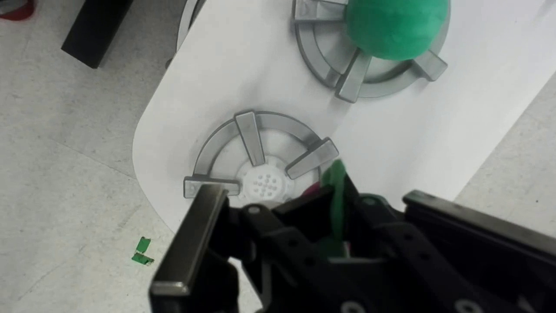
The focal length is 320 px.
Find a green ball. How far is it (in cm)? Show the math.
Pixel: (394, 26)
Endpoints: (347, 30), (439, 30)
Apparent span = 439 − 347 = 92 px
Real span ≈ 6.0 cm
Distance from the camera = focal length × real span ÷ apparent span = 320 × 6.0 ÷ 92 = 20.9 cm
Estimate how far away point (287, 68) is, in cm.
27.4
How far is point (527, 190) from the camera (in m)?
1.07
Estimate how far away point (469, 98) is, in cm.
29.9
